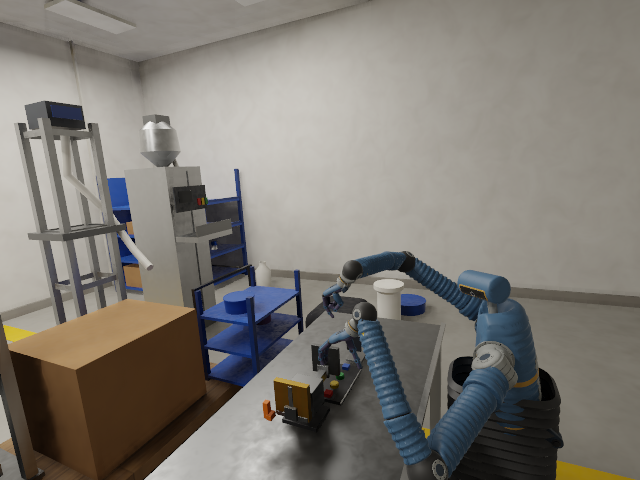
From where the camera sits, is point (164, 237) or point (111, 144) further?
point (111, 144)

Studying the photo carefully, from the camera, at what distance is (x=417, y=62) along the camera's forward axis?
4.835m

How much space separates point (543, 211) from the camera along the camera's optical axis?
4.561m

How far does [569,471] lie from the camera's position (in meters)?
2.099

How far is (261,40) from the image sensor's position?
18.802 feet

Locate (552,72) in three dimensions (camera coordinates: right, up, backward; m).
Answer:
(2.817, 2.029, -4.242)

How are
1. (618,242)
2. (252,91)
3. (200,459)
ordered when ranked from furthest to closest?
(252,91), (618,242), (200,459)

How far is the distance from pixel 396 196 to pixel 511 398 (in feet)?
13.512

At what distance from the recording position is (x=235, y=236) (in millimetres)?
6744

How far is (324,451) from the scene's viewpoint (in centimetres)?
123.8

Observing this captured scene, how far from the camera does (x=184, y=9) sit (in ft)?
16.017

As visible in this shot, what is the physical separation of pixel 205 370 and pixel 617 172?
5051 millimetres

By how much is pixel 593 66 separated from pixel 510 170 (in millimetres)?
1399

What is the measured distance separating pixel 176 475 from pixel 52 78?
21.890 ft

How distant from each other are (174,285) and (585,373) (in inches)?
163.97

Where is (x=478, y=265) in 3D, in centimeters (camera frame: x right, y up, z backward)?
(227.3, -36.6, -502.1)

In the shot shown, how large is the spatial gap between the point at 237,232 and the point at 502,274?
14.945ft

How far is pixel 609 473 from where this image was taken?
81.52 inches

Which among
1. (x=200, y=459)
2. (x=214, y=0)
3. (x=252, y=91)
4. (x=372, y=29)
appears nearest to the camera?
(x=200, y=459)

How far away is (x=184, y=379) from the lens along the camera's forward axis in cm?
261.8

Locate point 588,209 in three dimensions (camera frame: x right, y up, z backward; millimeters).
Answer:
(3342, 380, -4359)

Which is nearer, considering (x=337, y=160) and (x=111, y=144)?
(x=337, y=160)

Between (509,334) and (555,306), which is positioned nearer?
(509,334)
